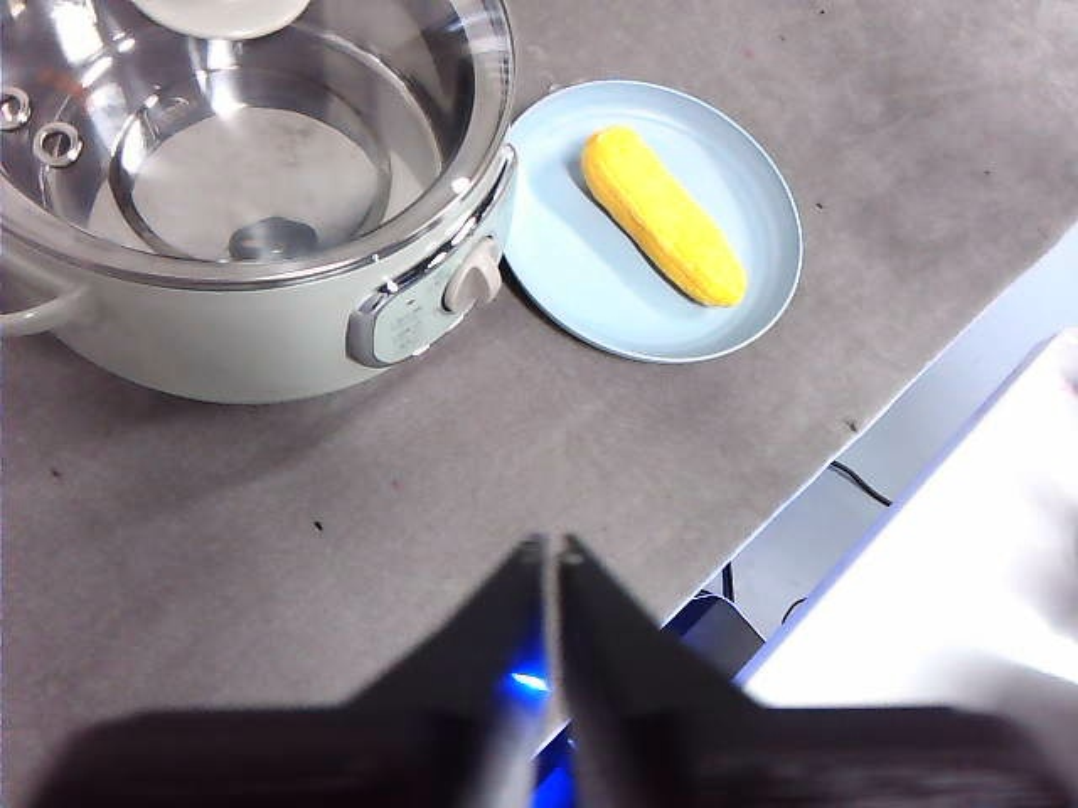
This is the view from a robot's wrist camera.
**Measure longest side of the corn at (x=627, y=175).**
around 5.3 inches

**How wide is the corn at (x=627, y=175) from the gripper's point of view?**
around 1.7 inches

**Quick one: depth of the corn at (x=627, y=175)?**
around 18.1 inches

